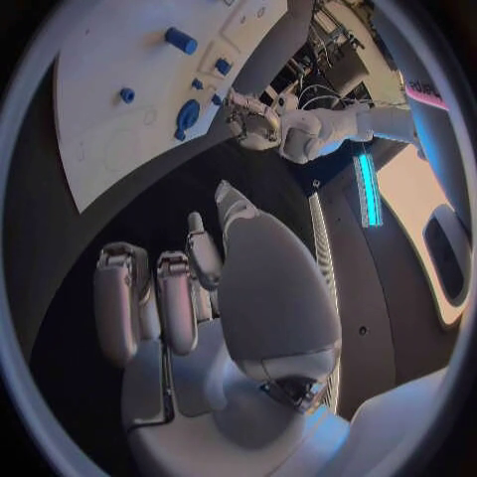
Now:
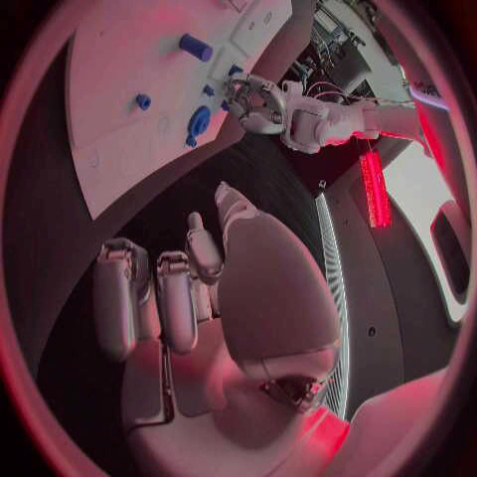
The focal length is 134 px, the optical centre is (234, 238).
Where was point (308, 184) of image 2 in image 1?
[302, 183]
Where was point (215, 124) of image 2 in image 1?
[205, 118]
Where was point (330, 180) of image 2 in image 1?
[323, 180]
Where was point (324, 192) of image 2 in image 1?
[317, 191]
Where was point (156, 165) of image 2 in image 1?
[144, 158]
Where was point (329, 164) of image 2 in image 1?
[323, 164]
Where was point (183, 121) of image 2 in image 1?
[171, 115]
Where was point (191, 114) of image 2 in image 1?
[179, 108]
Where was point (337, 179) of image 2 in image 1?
[331, 179]
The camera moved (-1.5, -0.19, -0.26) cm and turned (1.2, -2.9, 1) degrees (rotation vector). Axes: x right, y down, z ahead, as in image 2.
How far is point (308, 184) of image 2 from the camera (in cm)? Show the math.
Match in image 1: (302, 183)
Lens distortion: too large to triangulate
Depth: about 237.0 cm
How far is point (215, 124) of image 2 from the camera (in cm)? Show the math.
Match in image 1: (205, 118)
Lens distortion: too large to triangulate
Depth: about 33.3 cm
